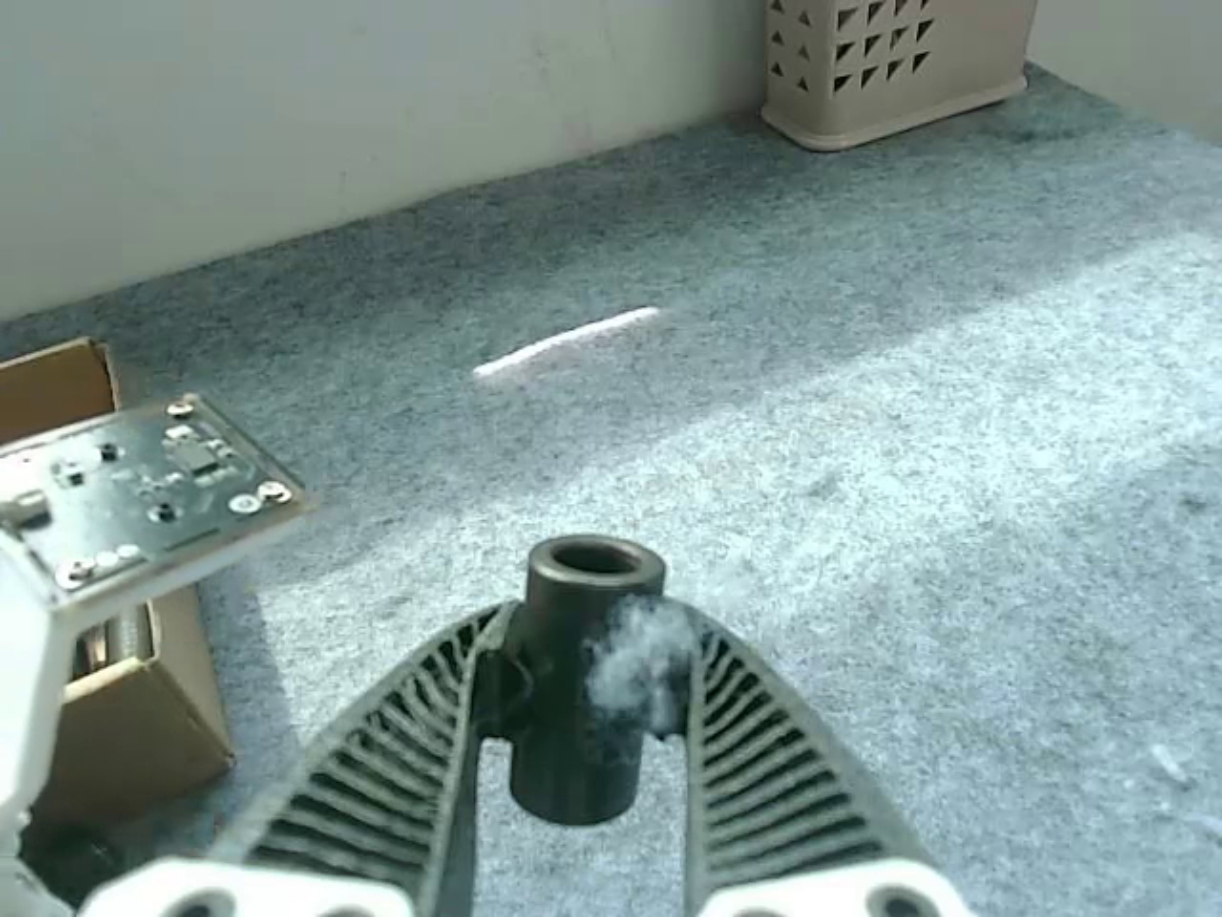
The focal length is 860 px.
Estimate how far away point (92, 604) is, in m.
0.13
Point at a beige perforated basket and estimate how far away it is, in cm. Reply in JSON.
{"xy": [898, 58], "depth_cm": 43.6}
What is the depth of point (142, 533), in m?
0.13
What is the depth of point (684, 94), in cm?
48.0
